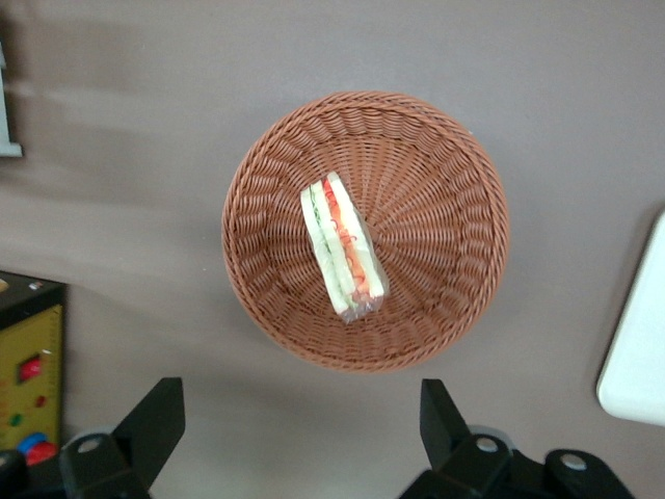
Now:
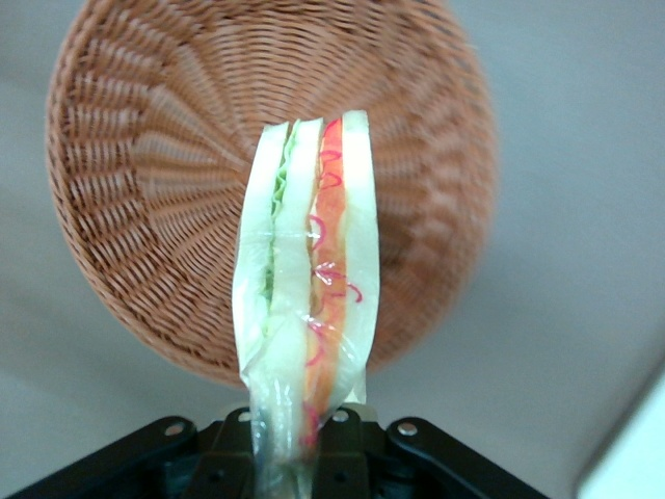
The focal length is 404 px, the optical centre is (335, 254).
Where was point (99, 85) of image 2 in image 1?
[249, 202]
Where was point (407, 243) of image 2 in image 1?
[457, 257]
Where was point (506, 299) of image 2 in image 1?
[523, 277]
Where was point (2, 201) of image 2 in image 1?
[166, 289]
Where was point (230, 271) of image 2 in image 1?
hidden
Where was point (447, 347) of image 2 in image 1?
[492, 317]
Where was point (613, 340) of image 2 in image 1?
[593, 287]
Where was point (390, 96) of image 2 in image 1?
[429, 171]
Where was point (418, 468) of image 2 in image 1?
on the gripper
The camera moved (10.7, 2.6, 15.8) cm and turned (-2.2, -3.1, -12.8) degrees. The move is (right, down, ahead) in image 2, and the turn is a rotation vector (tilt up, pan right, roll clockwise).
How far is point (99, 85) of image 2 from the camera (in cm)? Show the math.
Match in image 1: (249, 202)
Lens distortion: small
Corrected for the turn = (249, 202) rotated by (2.2, 3.1, 12.8) degrees = (286, 171)
Disparity in x = 286 - 99 = 187 px
Pixels from centre = 286 - 335 = -49 px
Depth = (focal length * move right - pixels from centre * move ahead) / disparity = (404 * 10.7 - (-49) * 15.8) / 187 = (4322.8 - (-774.2)) / 187 = 5097 / 187 = 27.3 cm
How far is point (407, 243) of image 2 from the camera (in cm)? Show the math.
Match in image 1: (457, 257)
Lens distortion: small
Corrected for the turn = (457, 257) rotated by (2.2, 3.1, 12.8) degrees = (479, 271)
Disparity in x = 479 - 407 = 72 px
Pixels from centre = 479 - 335 = 144 px
Depth = (focal length * move right - pixels from centre * move ahead) / disparity = (404 * 10.7 - 144 * 15.8) / 72 = (4322.8 - 2275.2) / 72 = 2047.6 / 72 = 28.4 cm
